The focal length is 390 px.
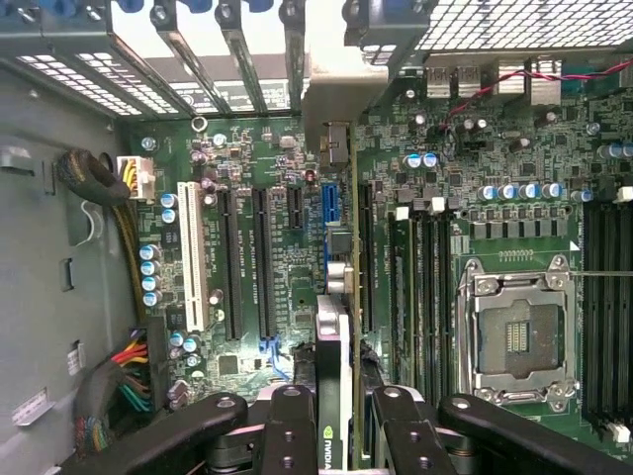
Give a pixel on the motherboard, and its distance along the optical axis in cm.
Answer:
[268,149], 23.2 cm

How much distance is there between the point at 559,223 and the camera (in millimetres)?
235

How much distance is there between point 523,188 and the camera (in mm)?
235

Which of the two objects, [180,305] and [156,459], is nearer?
[156,459]

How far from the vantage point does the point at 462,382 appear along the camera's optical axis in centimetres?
24.5

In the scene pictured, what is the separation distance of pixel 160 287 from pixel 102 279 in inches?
1.43

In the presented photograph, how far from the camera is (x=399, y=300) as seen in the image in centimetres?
23.9

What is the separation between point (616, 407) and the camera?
0.249m

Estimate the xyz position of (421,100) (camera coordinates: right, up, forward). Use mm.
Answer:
(63, 83, 228)

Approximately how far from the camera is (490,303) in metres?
0.239

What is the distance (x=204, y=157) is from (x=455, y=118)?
0.497 ft

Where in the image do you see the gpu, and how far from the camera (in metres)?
[332, 356], 0.132 metres

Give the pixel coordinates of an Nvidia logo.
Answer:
(328, 442)

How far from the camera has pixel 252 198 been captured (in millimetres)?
226

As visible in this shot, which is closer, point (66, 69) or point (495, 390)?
point (66, 69)

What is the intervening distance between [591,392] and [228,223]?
0.255m

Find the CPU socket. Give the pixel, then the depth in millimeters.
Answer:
(520, 332), 244 millimeters

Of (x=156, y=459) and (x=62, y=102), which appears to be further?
(x=62, y=102)

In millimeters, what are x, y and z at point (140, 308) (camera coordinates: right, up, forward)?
(-104, -39, 231)

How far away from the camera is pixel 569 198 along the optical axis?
24.1 centimetres

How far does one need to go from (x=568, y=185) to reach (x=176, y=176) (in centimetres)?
24.1
